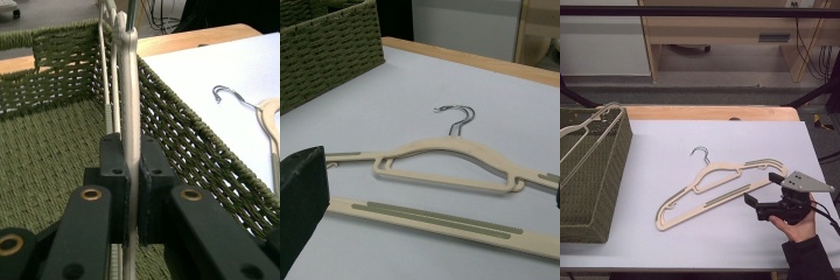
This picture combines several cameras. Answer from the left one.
From where this photo was taken, how far away is the basket near (x=171, y=128)?
=> About 25.6 cm
Compared with the surface at (x=166, y=211), is the surface at (x=238, y=54) closer to the camera?
=> No
is the surface at (x=48, y=136) closer than 22 cm to the camera
=> No
Kindly provide the distance between the surface at (x=238, y=54) and the basket near (x=171, y=128).
=> About 44.4 cm
In terms of distance from the camera, by what margin does the surface at (x=274, y=155) exceed the surface at (x=95, y=124)?
=> About 5.7 cm
Can you estimate how far the surface at (x=164, y=76) is from the surface at (x=55, y=153)?
=> About 26.7 cm
